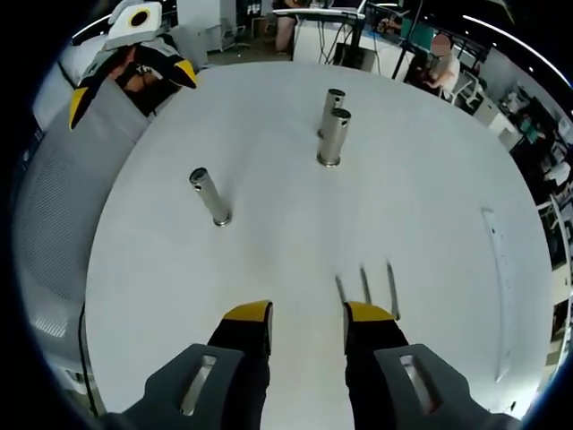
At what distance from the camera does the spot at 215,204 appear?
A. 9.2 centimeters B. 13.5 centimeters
B. 13.5 centimeters
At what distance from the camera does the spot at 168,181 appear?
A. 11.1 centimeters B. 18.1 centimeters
B. 18.1 centimeters
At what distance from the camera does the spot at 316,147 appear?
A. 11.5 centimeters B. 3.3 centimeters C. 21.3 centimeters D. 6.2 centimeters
C. 21.3 centimeters
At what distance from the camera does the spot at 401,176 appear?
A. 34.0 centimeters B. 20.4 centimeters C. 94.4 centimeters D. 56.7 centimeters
B. 20.4 centimeters
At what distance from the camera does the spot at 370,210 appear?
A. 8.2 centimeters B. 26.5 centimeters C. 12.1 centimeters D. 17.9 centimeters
D. 17.9 centimeters
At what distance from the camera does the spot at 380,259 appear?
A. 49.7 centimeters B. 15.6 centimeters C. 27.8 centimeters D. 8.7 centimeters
B. 15.6 centimeters
